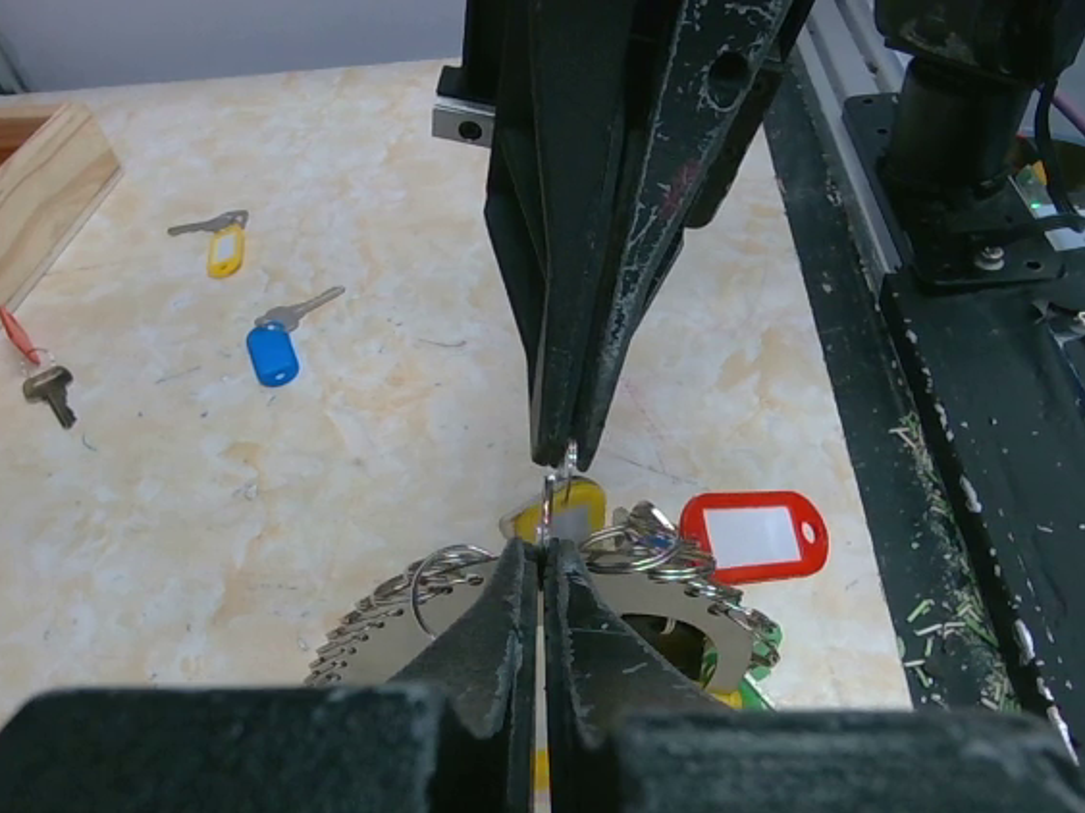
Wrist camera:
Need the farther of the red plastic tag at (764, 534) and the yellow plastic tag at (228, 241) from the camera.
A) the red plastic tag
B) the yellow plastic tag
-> B
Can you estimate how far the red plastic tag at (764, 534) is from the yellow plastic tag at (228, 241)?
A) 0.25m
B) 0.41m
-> B
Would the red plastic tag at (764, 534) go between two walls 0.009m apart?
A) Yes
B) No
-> B
